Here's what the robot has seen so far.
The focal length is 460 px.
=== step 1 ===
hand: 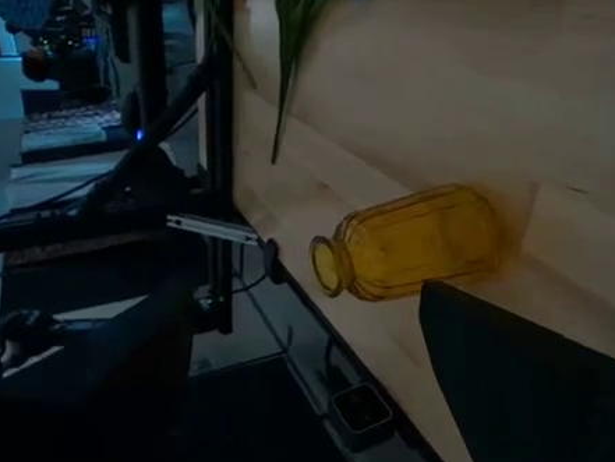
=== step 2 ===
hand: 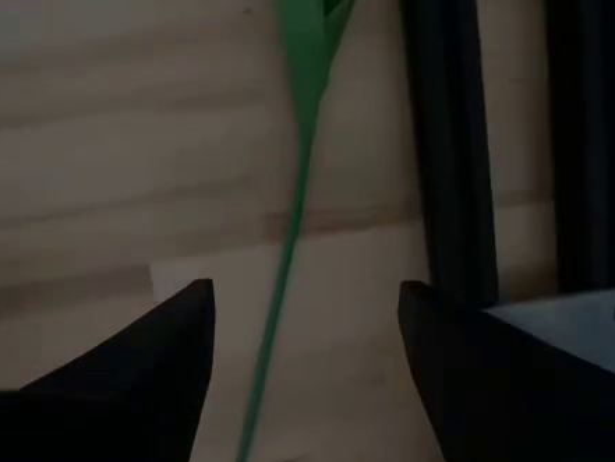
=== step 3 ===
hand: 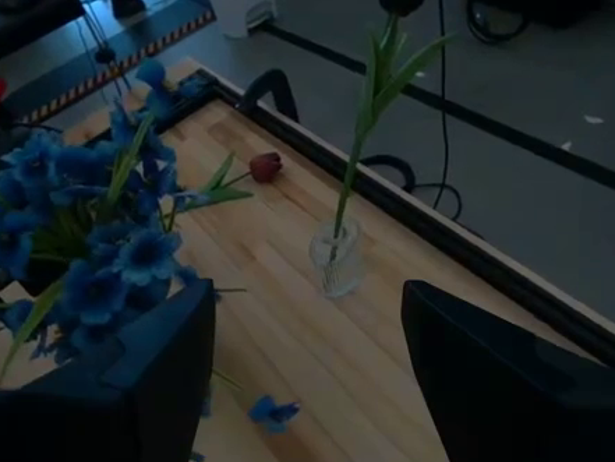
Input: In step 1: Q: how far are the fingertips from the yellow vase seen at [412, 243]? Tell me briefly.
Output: Around 6.5 inches to the yellow vase seen at [412, 243].
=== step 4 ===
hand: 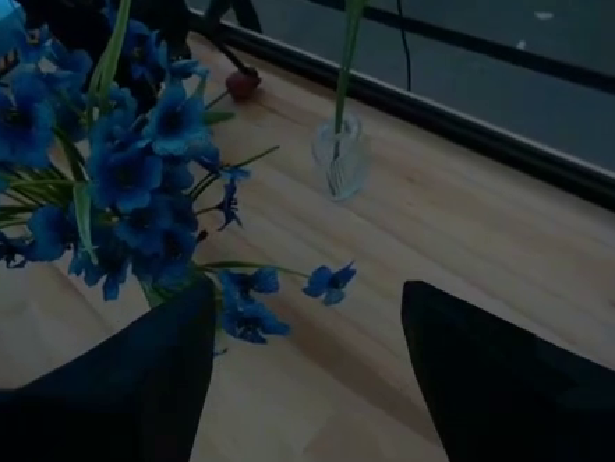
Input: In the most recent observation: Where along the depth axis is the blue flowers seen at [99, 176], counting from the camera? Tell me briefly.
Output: That's 8.0 inches.
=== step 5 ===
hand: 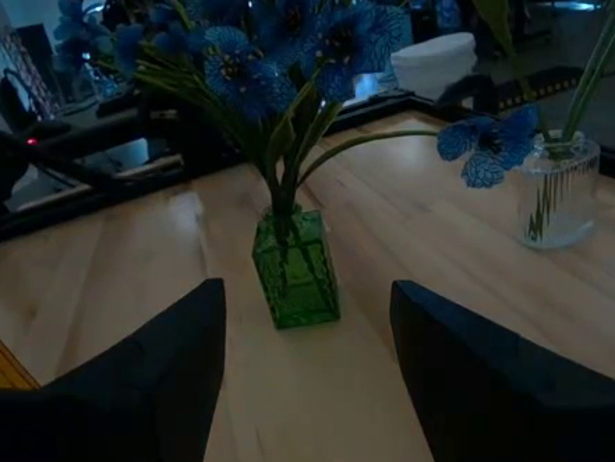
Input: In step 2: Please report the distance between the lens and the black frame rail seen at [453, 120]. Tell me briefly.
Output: Looks like 6.6 inches.
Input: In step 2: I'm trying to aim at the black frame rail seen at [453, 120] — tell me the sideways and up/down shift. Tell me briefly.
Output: Just 2.3 inches to the right and 1.2 inches up.
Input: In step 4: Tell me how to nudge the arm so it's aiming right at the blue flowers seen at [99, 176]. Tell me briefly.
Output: Translate 3.4 inches to the left and 0.1 inches up.
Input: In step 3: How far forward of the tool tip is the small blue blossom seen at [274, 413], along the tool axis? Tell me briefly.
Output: That'd be 9.8 inches.
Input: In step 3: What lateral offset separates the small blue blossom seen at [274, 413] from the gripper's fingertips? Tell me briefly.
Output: Approximately 0.3 inches to the left.
